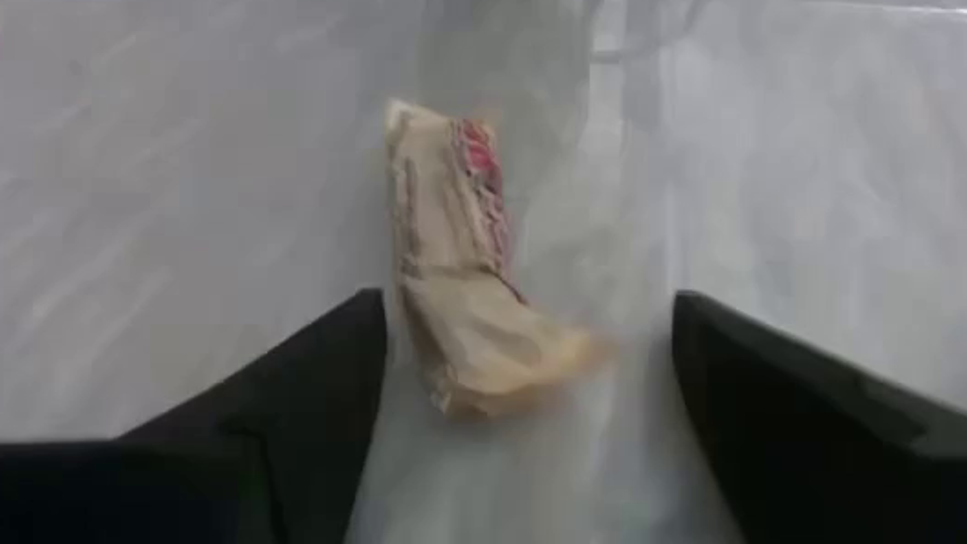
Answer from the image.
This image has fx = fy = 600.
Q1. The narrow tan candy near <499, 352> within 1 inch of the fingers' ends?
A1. Yes

